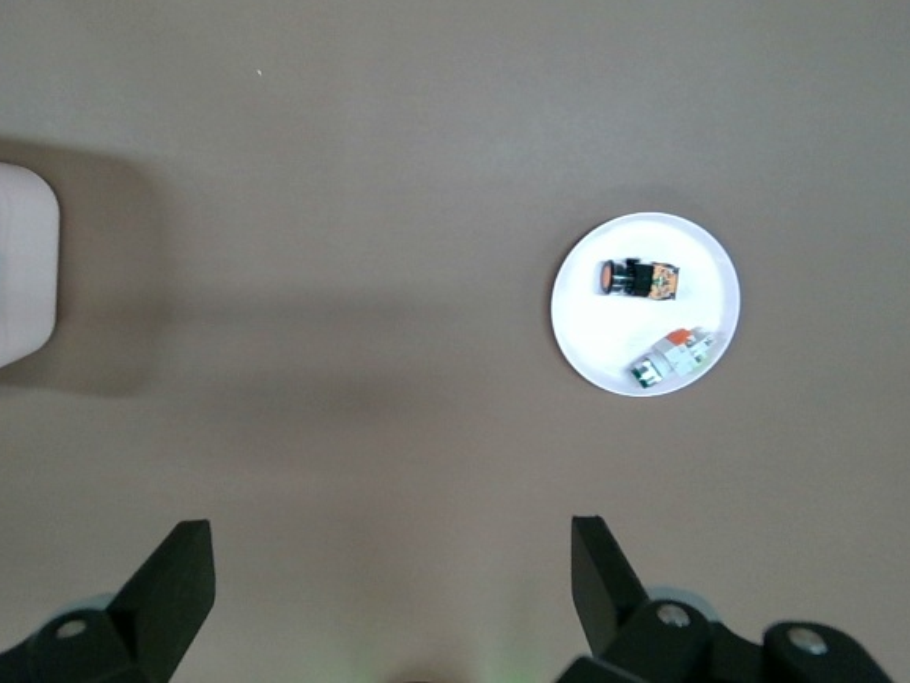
Query: Edge to edge, how wide is the plate?
Result: 18.7 cm.
Query: Where along the depth axis is the plate, counting from the camera?
Result: 62.1 cm.
